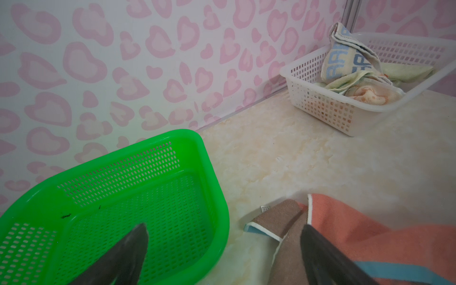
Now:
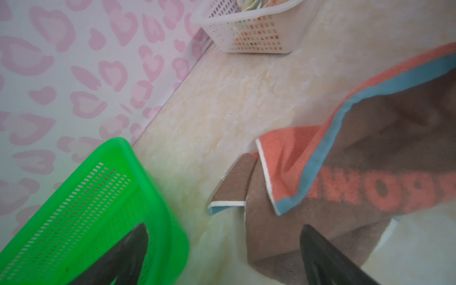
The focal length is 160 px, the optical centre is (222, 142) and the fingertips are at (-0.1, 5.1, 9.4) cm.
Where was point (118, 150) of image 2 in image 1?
[189, 141]
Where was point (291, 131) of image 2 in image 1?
[342, 207]
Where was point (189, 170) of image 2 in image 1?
[231, 185]
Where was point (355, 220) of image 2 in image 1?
out of view
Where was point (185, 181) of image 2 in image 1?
[226, 193]
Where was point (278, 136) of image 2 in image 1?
[329, 203]
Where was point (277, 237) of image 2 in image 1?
[303, 282]
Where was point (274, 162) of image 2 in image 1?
[318, 222]
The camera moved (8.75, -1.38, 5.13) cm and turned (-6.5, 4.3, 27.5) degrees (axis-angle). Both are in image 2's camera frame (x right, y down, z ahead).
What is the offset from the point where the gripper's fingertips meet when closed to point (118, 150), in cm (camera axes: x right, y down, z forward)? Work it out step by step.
In image 1: (189, 141)
Lens distortion: small
Without the rotation = (189, 141) rotated by (6.5, -4.3, -27.5) degrees = (176, 142)
Disparity in x = 176 - 118 = 58 px
Pixels from centre = 176 - 222 = -46 px
Depth = (focal length × move right - pixels from centre × move ahead) / disparity = (160 × 8.75 - (-46) × 5.13) / 58 = (1400 - (-235.98)) / 58 = 1635.98 / 58 = 28.2 cm
Right of the camera = (x - centre x) × depth / focal length = (118 - 222) × 28.2 / 160 = -18.3 cm
Down from the camera = (y - centre y) × depth / focal length = (150 - 142) × 28.2 / 160 = 1.4 cm
Offset = (right, down, depth) - fingertips = (-18.3, 1.4, 28.2) - (-0.1, 5.1, 9.4) = (-18.2, -3.7, 18.8) cm
Between the fingers? no
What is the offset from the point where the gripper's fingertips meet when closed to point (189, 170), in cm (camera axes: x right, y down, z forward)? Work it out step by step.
In image 1: (231, 185)
Lens distortion: small
Without the rotation = (231, 185) rotated by (6.5, -4.3, -27.5) degrees = (233, 161)
Disparity in x = 233 - 189 = 44 px
Pixels from centre = 233 - 222 = 11 px
Depth = (focal length × move right - pixels from centre × move ahead) / disparity = (160 × 8.75 - 11 × 5.13) / 44 = (1400 - 56.43) / 44 = 1343.57 / 44 = 30.5 cm
Right of the camera ≈ -6.4 cm
Down from the camera ≈ 5.1 cm
Offset = (right, down, depth) - fingertips = (-6.4, 5.1, 30.5) - (-0.1, 5.1, 9.4) = (-6.3, 0.0, 21.1) cm
Between the fingers? no
